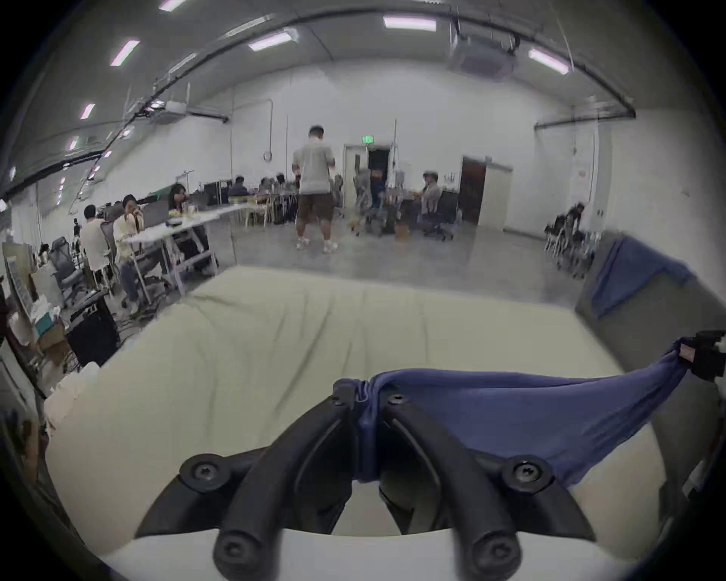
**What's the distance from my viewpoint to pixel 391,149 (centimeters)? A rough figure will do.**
~544 cm

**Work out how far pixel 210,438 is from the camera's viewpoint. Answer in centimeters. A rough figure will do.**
~31 cm

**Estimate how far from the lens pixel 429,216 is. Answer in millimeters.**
~4099 mm

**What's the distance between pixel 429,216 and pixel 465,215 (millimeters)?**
~2734 mm

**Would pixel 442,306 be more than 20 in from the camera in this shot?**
Yes

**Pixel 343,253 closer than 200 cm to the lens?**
No

